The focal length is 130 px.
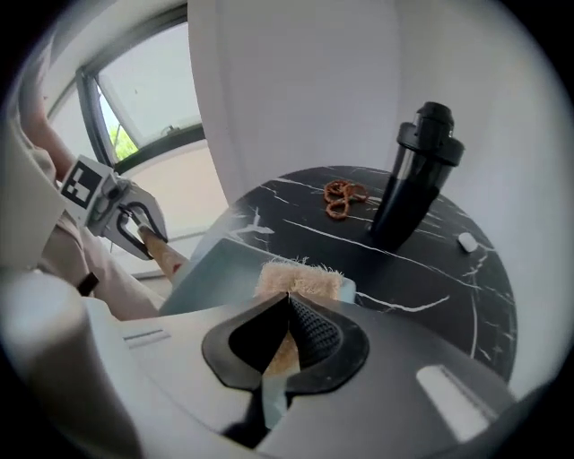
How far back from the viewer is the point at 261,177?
664 millimetres

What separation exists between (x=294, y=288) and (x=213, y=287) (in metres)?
0.130

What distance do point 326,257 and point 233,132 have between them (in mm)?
618

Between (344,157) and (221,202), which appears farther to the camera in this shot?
(221,202)

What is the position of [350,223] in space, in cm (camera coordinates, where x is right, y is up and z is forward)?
(12.4, 0.7, 25.6)

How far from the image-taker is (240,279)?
182 mm

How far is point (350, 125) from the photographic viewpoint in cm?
57.5

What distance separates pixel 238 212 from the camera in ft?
0.994

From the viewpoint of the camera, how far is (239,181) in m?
0.647

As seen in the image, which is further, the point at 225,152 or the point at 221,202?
the point at 221,202

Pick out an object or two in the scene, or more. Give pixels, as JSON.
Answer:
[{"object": "black shaker bottle", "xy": [417, 175]}, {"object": "brown beaded string", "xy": [340, 200]}]

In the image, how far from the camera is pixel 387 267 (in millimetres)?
182

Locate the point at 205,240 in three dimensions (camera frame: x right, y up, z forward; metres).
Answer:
(-0.163, -0.027, 0.245)

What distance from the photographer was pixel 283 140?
570 mm

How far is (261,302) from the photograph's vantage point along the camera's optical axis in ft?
0.283

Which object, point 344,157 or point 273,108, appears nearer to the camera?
point 273,108

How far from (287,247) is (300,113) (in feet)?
2.025

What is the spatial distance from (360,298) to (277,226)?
0.186 meters
